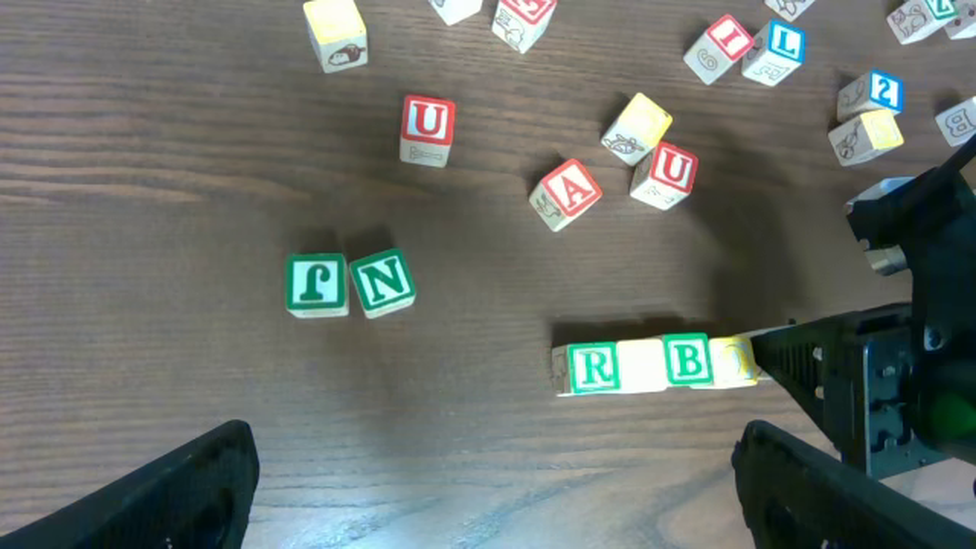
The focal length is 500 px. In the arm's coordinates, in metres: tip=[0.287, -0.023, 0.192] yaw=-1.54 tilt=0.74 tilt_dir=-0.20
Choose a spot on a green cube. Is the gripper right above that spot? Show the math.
Green cube: at (382, 272)
Going straight down, the gripper lands at: (417, 420)
Gap right in the image ~ -0.025 m
Gap up in the image ~ 0.079 m
Image right, in the arm's axes = (cos(yaw), sin(yaw)) = (cos(-1.54), sin(-1.54)) = (0.031, -1.000)
Image up, in the arm's axes = (-sin(yaw), cos(yaw)) = (1.000, 0.031)
Move = gap right * image right + gap up * image up = -0.025 * (0.031, -1.000) + 0.079 * (1.000, 0.031) = (0.078, 0.027) m
Goal = tip + move = (0.287, -0.023) + (0.078, 0.027) = (0.365, 0.004) m
Length of the move = sqrt(0.078**2 + 0.027**2) = 0.083 m
Lined up (within 0.02 m)? 0.083 >= 0.02, so no
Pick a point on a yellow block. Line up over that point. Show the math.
Yellow block: at (879, 122)
Going straight down, the gripper lands at: (417, 420)
Gap right in the image ~ 0.330 m
Gap up in the image ~ 0.216 m
Image right, in the arm's axes = (cos(yaw), sin(yaw)) = (cos(-1.54), sin(-1.54)) = (0.031, -1.000)
Image up, in the arm's axes = (-sin(yaw), cos(yaw)) = (1.000, 0.031)
Move = gap right * image right + gap up * image up = 0.330 * (0.031, -1.000) + 0.216 * (1.000, 0.031) = (0.226, -0.323) m
Goal = tip + move = (0.287, -0.023) + (0.226, -0.323) = (0.513, -0.346) m
Length of the move = sqrt(0.226**2 + (-0.323)**2) = 0.394 m
Lined up already (within 0.02 m)? 0.394 >= 0.02, so no
